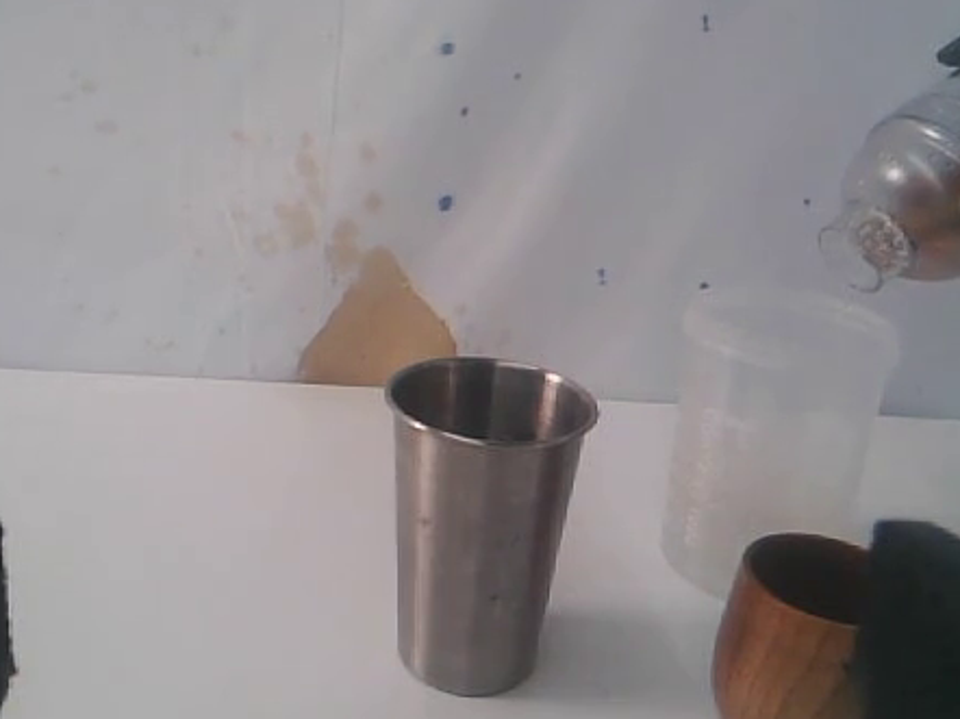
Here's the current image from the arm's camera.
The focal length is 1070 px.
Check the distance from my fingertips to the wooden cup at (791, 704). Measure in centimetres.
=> 32.6 cm.
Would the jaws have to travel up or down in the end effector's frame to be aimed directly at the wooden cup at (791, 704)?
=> Down.
